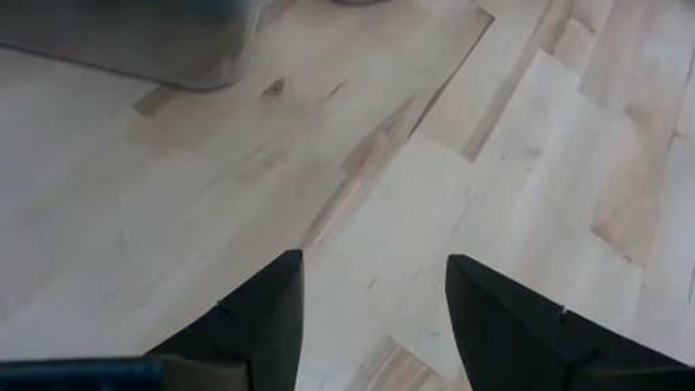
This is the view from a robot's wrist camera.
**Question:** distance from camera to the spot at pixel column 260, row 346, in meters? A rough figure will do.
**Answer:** Close to 0.06 meters.

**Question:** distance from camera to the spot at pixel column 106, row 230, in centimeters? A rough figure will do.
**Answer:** Close to 22 centimeters.

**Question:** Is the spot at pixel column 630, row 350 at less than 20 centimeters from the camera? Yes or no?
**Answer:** Yes.

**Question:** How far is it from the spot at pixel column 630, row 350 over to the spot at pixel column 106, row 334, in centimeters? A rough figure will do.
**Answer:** Just about 21 centimeters.

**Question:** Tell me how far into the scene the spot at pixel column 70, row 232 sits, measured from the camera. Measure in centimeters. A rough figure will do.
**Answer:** The depth is 22 centimeters.

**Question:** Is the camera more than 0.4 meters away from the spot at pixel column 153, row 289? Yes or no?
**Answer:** No.

